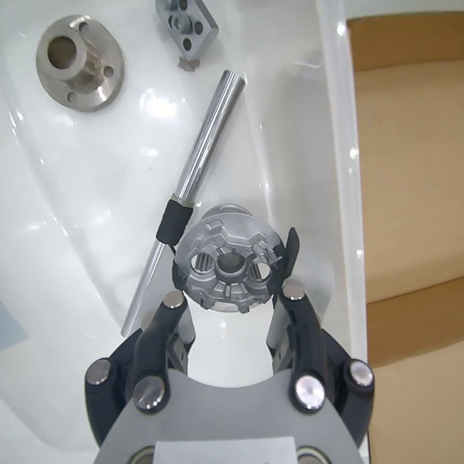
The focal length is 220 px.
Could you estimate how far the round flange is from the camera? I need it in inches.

4.8

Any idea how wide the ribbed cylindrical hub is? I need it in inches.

2.1

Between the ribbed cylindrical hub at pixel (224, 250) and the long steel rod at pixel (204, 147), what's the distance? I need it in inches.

3.4

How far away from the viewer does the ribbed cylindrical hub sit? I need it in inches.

4.2

